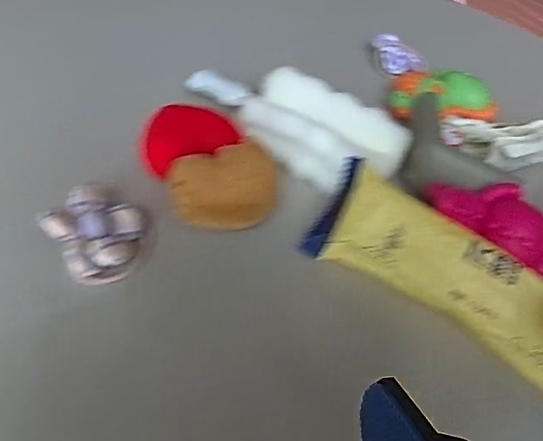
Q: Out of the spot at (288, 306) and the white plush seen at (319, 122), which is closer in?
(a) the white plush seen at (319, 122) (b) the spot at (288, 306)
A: b
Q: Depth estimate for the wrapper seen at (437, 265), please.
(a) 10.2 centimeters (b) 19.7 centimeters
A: b
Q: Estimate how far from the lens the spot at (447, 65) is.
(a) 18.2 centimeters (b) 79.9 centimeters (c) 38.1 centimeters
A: c
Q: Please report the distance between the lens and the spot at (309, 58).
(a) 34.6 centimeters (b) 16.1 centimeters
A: a
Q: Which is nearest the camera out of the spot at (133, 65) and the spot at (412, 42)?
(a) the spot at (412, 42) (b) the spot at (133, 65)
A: b
